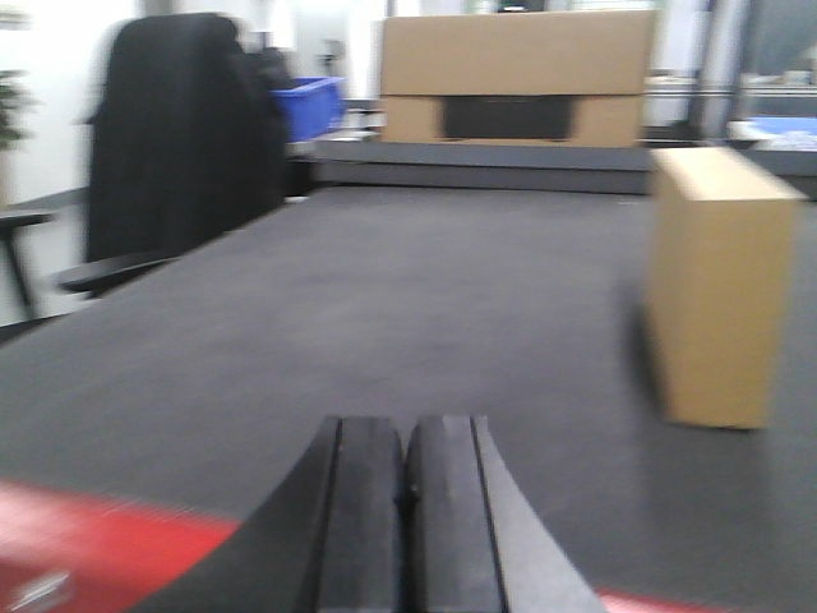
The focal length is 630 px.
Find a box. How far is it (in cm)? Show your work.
Position in the image: (529, 77)
Opposite edges: (382, 78), (644, 78)
Apparent size = 644 - 382 = 262 px
True size ≈ 46.8 cm
Distance from the camera = focal length * true size / apparent size = 630 * 46.8 / 262 = 112.5 cm
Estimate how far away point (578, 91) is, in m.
1.130
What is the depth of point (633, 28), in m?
1.067
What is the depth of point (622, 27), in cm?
107.3
